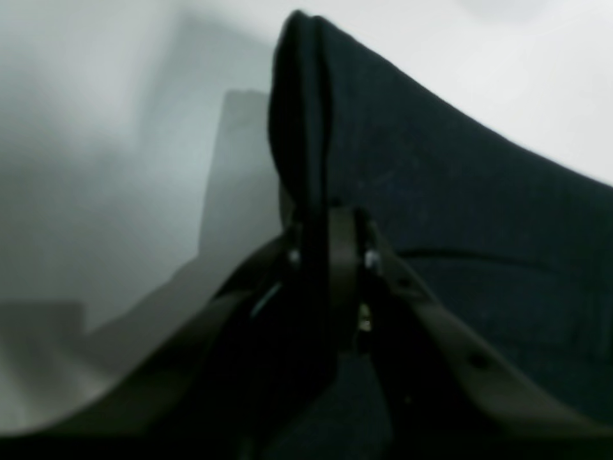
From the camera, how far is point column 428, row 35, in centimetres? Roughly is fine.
20 centimetres.
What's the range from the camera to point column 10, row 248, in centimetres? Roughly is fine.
16 centimetres.
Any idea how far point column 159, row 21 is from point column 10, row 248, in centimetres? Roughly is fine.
12 centimetres.
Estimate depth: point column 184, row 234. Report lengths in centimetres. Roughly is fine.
17 centimetres.
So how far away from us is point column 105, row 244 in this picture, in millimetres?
160 millimetres.
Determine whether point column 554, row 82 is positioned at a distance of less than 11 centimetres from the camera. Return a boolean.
False
